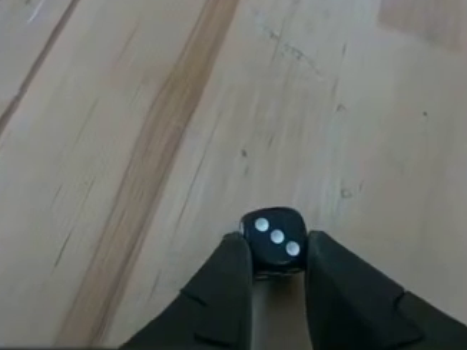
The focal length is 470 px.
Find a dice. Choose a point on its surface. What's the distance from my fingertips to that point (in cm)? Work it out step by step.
Where the fingertips would meet: pixel (280, 250), depth ≈ 11.0 cm
Dice: pixel (272, 228), depth ≈ 10.5 cm
Ahead = object depth − fingertip depth = 10.5 − 11.0 = -0.5 cm
Right of the fingertips ≈ -0.2 cm
Down from the fingertips ≈ -0.6 cm
Distance = √(ahead² + right² + down²) = √((-0.5)² + (-0.2)² + (-0.6)²) = 0.8 cm
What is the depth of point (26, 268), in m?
0.104
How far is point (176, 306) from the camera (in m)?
0.070
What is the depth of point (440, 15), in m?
0.154
